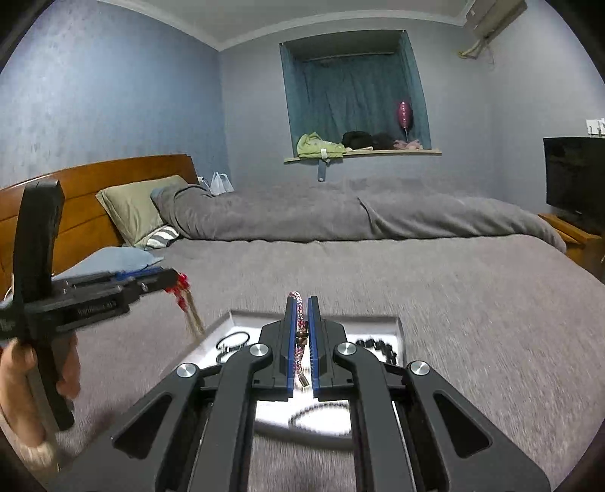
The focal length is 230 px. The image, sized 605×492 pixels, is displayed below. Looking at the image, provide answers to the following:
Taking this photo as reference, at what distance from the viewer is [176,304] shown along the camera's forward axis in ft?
1.614

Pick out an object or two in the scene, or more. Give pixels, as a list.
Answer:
- pink braided cord bracelet (299, 326)

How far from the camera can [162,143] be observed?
149.1 centimetres

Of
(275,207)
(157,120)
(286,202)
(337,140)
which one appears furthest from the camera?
(337,140)

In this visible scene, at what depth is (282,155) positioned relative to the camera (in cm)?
228.2

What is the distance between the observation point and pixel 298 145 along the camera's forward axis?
7.332ft

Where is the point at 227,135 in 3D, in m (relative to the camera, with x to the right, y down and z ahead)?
(-0.812, -1.273, 2.321)

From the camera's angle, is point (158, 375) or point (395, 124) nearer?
point (158, 375)

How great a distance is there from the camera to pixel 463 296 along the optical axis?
35.1cm

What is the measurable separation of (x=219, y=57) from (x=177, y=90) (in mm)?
1013

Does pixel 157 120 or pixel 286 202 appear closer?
pixel 286 202

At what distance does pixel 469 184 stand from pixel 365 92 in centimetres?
163.5

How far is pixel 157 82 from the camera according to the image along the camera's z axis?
131.0 cm

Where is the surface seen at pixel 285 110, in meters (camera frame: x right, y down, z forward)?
(-0.140, -1.428, 2.106)

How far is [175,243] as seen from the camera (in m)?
1.043

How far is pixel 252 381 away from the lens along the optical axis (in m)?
0.065

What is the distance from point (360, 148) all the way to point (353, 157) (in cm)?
12.8

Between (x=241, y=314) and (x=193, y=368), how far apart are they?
1.120ft
